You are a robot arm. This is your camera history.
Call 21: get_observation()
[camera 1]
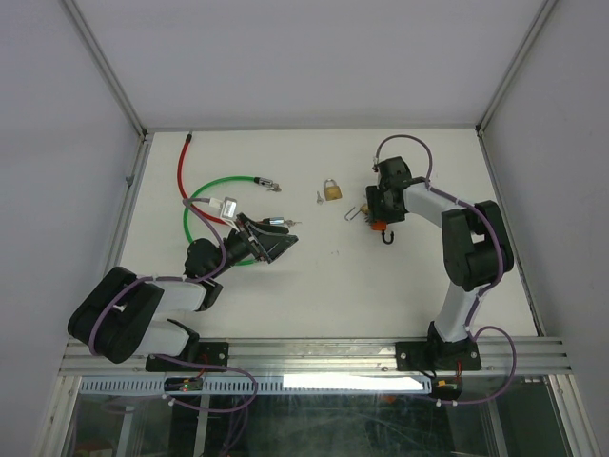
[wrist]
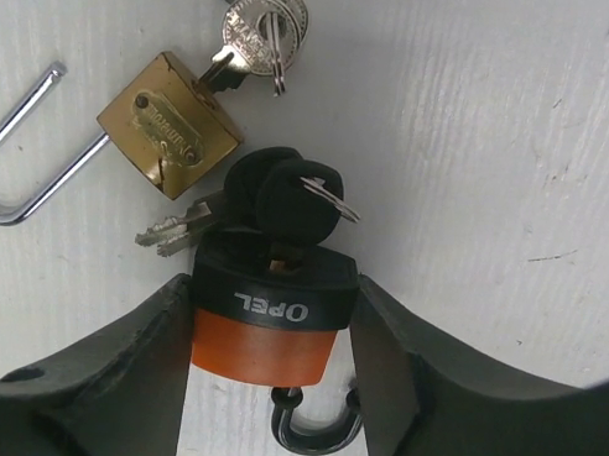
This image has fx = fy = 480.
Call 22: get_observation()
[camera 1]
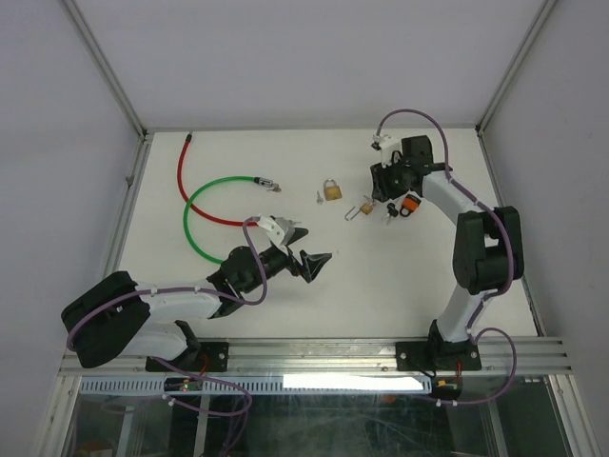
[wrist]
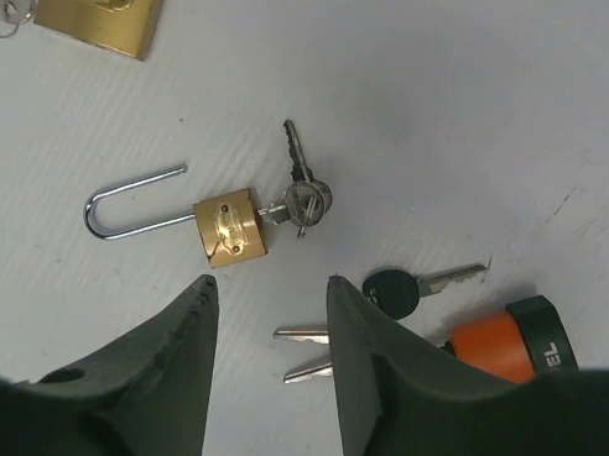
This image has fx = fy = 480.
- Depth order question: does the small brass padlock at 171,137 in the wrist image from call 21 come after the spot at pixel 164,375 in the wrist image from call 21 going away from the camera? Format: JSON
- {"estimate": true}
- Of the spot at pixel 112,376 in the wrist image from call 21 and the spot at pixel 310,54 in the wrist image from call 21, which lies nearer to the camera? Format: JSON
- {"estimate": "spot at pixel 112,376 in the wrist image from call 21"}
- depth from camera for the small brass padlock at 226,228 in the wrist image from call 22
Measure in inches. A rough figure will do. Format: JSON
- {"estimate_in": 8}
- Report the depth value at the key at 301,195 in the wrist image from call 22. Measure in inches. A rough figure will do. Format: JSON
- {"estimate_in": 8}
